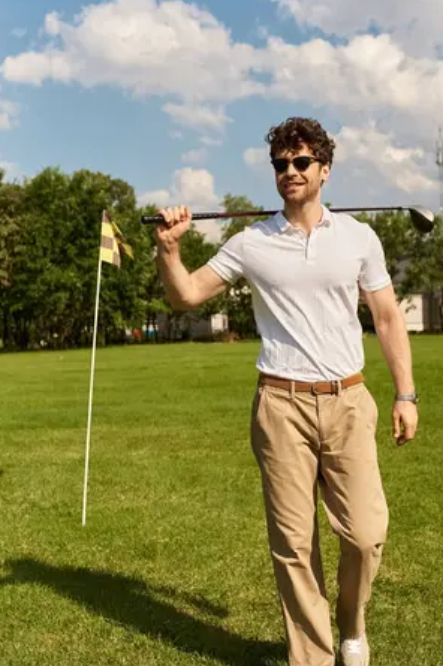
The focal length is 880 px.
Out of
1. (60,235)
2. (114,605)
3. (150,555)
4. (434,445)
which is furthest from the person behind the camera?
(60,235)

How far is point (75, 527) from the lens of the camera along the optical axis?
841 cm

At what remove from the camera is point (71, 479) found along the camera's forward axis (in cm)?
1100

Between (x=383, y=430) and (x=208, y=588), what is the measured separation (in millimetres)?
8658

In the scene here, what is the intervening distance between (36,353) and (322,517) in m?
49.2

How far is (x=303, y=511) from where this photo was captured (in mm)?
4317

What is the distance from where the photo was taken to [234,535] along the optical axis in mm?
7981

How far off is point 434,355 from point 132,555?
98.7 ft

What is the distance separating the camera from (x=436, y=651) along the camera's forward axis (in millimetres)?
5038

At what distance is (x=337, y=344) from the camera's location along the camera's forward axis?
432 centimetres

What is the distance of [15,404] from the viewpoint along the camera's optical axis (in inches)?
810

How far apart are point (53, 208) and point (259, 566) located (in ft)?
204

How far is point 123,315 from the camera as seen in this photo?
69.5 metres

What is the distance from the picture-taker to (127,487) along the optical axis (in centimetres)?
1036

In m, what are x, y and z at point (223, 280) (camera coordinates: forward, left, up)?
(4.51, -0.01, 0.27)

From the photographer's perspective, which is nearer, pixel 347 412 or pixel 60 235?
pixel 347 412

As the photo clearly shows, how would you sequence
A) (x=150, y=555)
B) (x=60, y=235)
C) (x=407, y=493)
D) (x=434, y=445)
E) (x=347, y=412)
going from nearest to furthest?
(x=347, y=412) < (x=150, y=555) < (x=407, y=493) < (x=434, y=445) < (x=60, y=235)

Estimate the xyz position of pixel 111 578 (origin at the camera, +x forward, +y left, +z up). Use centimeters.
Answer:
(678, 84, -187)

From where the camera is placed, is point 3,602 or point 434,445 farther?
point 434,445

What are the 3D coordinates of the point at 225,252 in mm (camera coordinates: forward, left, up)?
(4487, -19, 414)

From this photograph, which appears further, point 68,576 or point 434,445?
point 434,445

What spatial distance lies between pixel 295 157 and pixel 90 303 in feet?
211

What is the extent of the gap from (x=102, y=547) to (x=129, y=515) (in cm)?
114
